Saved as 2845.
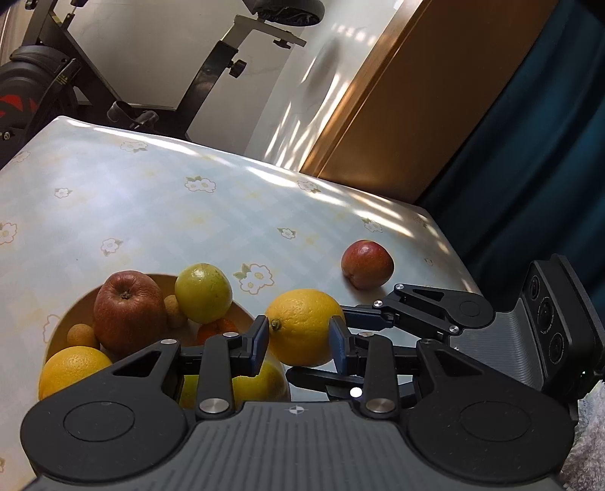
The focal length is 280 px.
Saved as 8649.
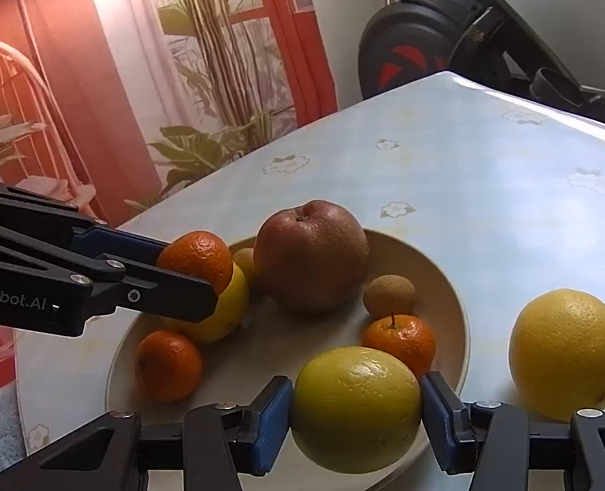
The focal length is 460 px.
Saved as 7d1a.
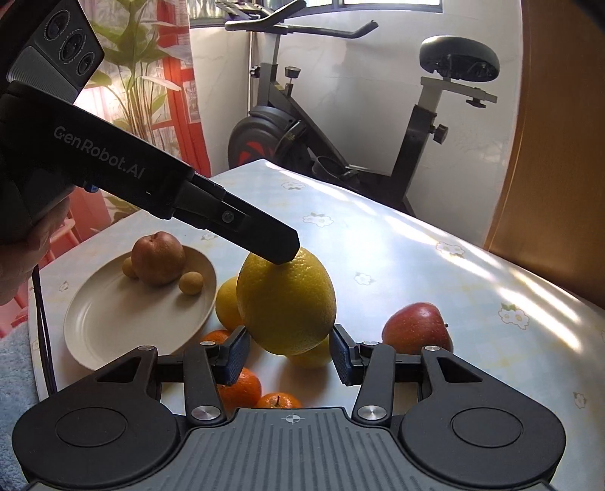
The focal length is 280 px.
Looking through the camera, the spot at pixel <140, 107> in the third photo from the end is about 63 cm away.
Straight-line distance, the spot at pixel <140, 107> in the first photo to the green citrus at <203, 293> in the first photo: 73 cm.
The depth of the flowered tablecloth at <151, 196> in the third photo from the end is 31 cm.
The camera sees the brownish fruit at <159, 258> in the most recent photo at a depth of 30 cm.
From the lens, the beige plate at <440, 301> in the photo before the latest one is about 23 cm away.
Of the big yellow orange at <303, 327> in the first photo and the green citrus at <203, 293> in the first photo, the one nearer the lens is the big yellow orange.
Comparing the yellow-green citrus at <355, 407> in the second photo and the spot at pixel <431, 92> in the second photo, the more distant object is the spot at pixel <431, 92> in the second photo.
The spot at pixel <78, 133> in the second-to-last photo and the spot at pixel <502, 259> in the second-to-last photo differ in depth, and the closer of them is the spot at pixel <502, 259> in the second-to-last photo.
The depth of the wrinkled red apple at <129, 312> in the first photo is 16 cm.
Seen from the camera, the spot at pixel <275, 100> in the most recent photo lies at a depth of 91 cm.
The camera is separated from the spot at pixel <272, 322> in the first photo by 16 cm.
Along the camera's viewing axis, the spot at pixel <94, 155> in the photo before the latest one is 70 cm out.
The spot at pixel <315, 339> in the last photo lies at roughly 14 cm from the camera.
